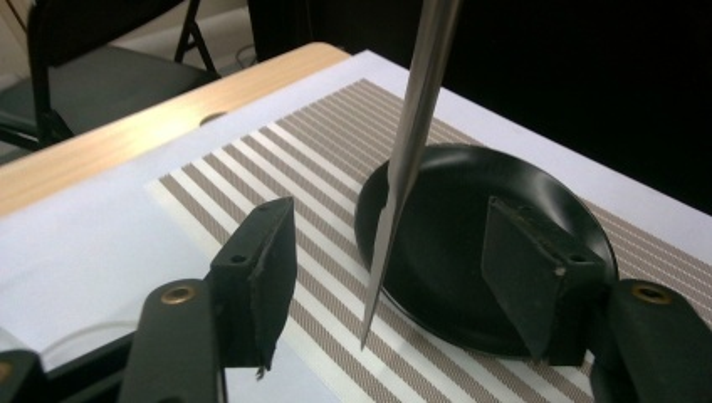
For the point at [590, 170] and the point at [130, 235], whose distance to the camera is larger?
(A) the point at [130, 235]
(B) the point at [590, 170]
B
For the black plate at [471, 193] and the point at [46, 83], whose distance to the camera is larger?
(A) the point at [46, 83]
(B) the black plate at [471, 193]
A
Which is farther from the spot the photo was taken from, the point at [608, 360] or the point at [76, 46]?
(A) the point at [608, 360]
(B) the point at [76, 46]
B
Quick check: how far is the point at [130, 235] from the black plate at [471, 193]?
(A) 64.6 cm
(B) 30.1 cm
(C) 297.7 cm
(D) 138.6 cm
B
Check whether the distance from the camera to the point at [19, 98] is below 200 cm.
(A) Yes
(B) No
A
